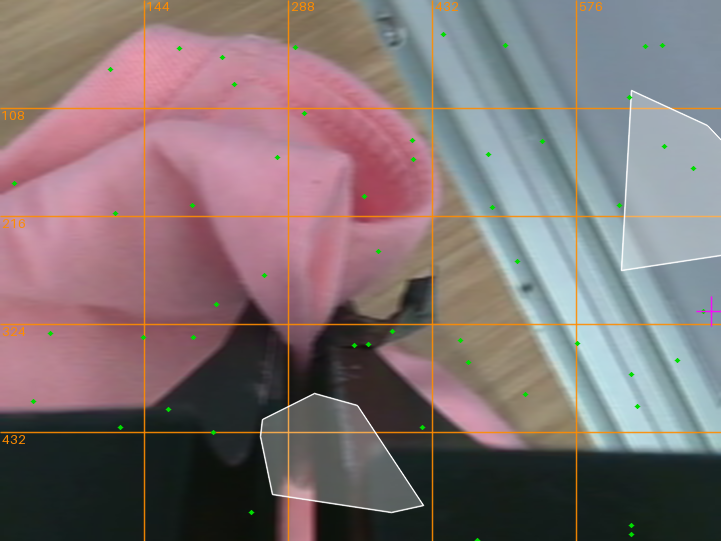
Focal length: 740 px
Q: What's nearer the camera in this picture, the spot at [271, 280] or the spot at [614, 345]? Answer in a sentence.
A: The spot at [271, 280] is nearer.
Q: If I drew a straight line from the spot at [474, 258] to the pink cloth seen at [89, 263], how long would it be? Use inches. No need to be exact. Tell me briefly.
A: ~3 inches
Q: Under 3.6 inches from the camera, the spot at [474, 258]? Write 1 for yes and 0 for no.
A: 0
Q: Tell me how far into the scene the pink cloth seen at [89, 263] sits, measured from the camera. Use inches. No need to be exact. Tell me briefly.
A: About 5 inches from the camera.
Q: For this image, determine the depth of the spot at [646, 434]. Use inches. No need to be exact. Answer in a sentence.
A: It's about 8 inches away.
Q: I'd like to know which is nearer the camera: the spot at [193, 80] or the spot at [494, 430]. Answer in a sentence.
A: It's the spot at [193, 80].
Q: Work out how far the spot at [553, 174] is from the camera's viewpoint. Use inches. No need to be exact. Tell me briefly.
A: 8 inches.
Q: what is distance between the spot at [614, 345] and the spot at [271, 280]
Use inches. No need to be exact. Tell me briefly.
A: 5 inches
